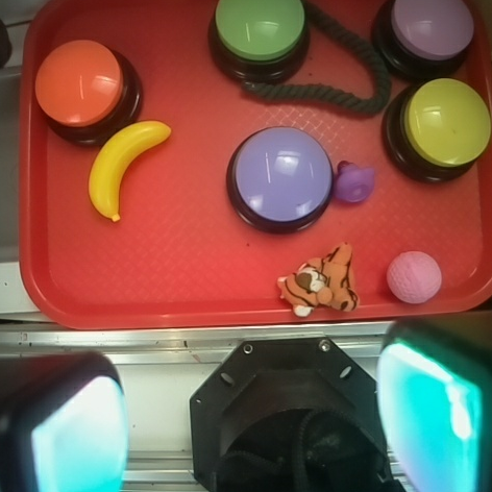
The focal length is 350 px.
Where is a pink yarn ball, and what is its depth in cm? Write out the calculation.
Location: (414, 277)
Edges: (386, 277), (442, 277)
Size in pixels = 442 - 386 = 56 px
Physical size ≈ 4.6 cm
Depth = focal length * physical size / size in pixels = 350 * 4.6 / 56 = 28.7 cm
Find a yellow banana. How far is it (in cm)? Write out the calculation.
Location: (124, 164)
Edges: (95, 209), (148, 121)
Size in pixels = sqrt((148 - 95)^2 + (209 - 121)^2) = 103 px
Physical size ≈ 9.1 cm
Depth = focal length * physical size / size in pixels = 350 * 9.1 / 103 = 30.9 cm
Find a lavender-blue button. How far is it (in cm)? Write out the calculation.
Location: (278, 176)
Edges: (279, 126), (279, 232)
Size in pixels = 232 - 126 = 106 px
Physical size ≈ 8.9 cm
Depth = focal length * physical size / size in pixels = 350 * 8.9 / 106 = 29.4 cm
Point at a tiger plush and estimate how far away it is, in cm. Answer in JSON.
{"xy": [320, 281], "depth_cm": 28.8}
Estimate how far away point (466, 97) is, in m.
0.281
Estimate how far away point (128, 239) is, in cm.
31.6
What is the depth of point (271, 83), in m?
0.316
